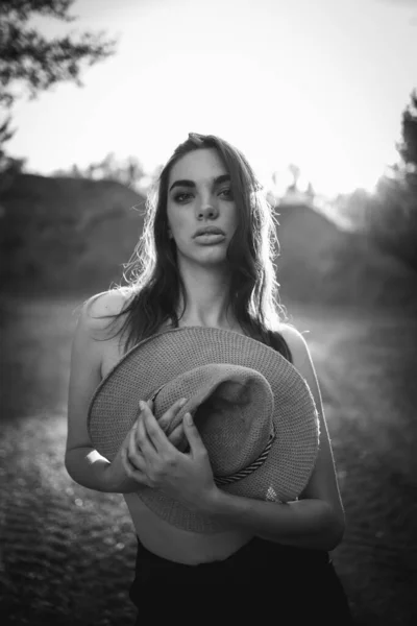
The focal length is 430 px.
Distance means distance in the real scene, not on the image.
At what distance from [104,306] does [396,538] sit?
9.25 feet

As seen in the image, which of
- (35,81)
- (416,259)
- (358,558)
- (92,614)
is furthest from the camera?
(416,259)

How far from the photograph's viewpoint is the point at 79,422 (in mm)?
1574

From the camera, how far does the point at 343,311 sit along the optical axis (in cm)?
1598

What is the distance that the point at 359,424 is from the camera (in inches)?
220

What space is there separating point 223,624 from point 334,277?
53.6ft

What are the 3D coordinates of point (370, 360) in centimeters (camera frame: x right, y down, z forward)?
(339, 99, 908)

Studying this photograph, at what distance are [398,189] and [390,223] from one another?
1.44 m

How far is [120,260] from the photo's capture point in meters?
18.3

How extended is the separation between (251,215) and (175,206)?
32 cm

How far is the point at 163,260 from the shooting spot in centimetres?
189

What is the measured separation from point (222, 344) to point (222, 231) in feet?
2.07

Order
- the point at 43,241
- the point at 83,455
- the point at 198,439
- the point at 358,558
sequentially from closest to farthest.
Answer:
the point at 198,439
the point at 83,455
the point at 358,558
the point at 43,241

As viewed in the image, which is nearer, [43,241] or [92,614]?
[92,614]

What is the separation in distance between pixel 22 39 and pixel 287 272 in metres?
14.4

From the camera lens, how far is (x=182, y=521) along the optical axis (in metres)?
1.39

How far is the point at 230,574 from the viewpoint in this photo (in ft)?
5.01

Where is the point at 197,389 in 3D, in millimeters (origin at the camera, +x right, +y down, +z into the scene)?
(-27, 190, 1078)

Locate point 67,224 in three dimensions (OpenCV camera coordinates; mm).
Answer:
(-5851, -3649, 18000)

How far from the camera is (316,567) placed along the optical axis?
1.59 m

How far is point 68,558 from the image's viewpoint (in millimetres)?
2852

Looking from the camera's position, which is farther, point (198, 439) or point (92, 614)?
point (92, 614)

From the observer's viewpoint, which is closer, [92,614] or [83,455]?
[83,455]
